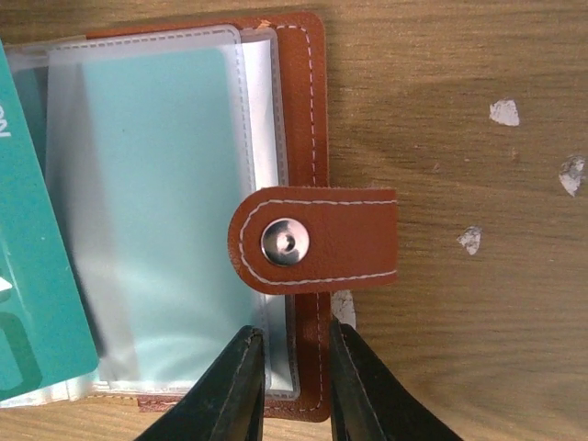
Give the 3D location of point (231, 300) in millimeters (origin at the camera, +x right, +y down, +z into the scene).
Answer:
(-16, 20, 91)

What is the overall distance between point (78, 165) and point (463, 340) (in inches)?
4.23

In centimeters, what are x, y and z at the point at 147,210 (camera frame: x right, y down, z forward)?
(-3.6, -0.3, 8.8)

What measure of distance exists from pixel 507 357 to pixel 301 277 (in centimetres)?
6.5

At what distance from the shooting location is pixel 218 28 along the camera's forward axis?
82mm

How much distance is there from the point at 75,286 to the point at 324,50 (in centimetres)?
8.5

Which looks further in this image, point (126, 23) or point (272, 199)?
point (126, 23)

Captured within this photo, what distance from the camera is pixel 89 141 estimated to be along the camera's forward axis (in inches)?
3.41

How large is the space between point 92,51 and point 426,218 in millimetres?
90

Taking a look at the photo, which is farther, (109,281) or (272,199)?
(109,281)

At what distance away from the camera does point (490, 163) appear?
86 mm

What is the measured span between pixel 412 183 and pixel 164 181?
6.0 centimetres

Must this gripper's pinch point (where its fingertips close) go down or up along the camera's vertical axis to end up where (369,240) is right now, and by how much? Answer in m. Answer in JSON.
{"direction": "up", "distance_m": 0.029}

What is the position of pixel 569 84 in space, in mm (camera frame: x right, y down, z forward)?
(63, -32, 81)

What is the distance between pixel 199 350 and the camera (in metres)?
0.095

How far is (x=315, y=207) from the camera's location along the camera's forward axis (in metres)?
0.066

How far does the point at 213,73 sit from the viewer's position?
0.081 m

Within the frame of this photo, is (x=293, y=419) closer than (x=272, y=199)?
No

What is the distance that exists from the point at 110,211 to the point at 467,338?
97 millimetres

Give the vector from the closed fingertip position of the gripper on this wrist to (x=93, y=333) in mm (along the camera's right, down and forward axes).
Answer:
(-55, -2, 1)

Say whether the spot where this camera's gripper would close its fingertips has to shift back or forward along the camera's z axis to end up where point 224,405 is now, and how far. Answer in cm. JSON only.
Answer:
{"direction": "back", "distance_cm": 3.7}

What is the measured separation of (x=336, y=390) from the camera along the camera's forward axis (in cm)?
8.7

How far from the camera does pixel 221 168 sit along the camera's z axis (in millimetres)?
85

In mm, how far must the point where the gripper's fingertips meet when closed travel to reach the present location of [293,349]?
3

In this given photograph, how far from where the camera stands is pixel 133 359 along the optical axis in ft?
0.320
